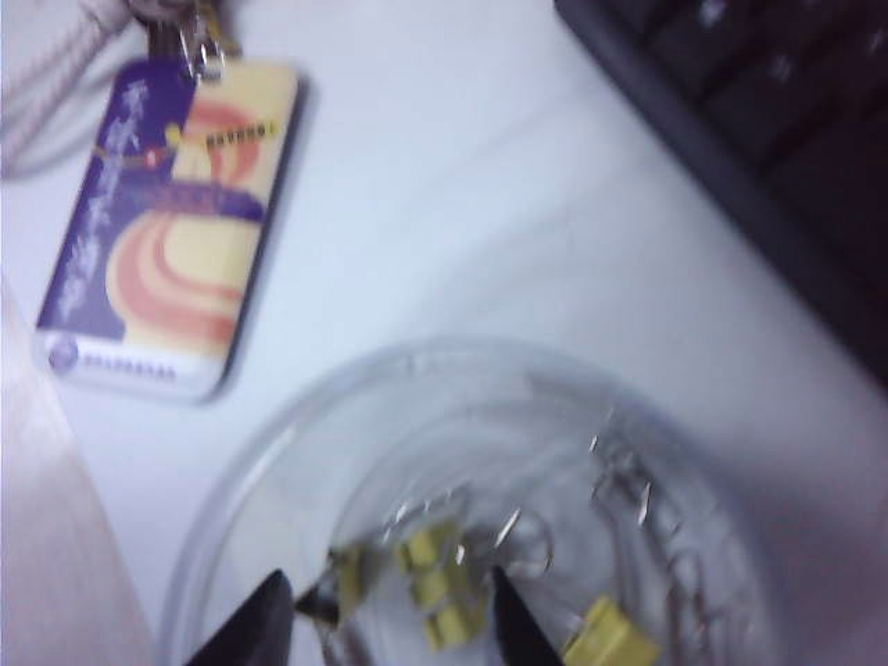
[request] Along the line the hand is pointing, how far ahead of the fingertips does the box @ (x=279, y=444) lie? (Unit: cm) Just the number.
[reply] 7.2
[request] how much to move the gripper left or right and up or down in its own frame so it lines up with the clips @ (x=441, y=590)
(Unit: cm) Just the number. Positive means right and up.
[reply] 0.6, -4.8
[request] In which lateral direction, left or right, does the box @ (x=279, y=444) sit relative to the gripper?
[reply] left
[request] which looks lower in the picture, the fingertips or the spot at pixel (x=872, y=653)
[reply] the spot at pixel (x=872, y=653)
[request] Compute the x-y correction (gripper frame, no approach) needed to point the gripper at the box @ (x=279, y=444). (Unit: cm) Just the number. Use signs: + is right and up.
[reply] -4.1, -3.9
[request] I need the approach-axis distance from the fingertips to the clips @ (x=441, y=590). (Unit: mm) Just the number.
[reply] 33
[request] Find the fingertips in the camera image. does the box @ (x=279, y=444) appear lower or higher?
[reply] higher
